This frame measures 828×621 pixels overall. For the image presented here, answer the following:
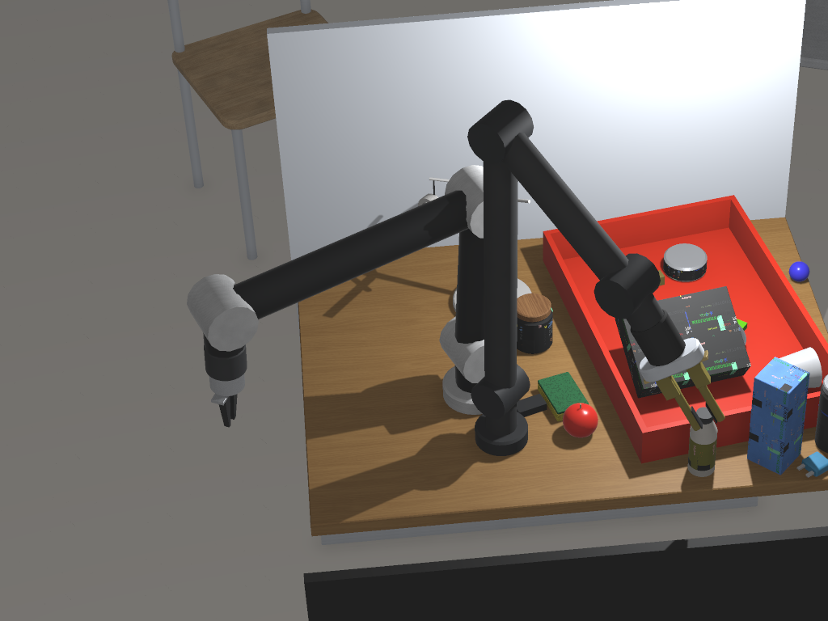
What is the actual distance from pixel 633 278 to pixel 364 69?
3.048 feet

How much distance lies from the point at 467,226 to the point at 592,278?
23.83 inches

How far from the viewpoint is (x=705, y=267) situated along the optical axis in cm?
391.8

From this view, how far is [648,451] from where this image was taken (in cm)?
352.8

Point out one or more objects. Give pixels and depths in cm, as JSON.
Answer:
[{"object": "block", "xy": [531, 405], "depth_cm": 364.7}, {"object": "box", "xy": [778, 415], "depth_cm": 342.5}]

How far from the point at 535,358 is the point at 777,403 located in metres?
0.535

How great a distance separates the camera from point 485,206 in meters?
3.244

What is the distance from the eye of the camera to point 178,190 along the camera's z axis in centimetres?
571.5

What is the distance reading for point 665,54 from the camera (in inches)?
151.02

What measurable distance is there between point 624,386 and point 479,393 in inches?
10.89

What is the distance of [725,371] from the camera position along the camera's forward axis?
3631 millimetres

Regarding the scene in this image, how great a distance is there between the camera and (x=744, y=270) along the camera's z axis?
393.6 cm

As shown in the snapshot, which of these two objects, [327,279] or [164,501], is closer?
[327,279]

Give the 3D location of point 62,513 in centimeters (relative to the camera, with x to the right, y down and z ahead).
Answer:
(-83.6, 48.4, 474.7)

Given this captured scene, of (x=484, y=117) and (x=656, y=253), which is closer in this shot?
(x=484, y=117)

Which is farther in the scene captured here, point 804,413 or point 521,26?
point 521,26

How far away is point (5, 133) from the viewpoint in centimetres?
597.4

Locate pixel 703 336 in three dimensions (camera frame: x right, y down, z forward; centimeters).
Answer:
(52.9, 4.8, 364.9)
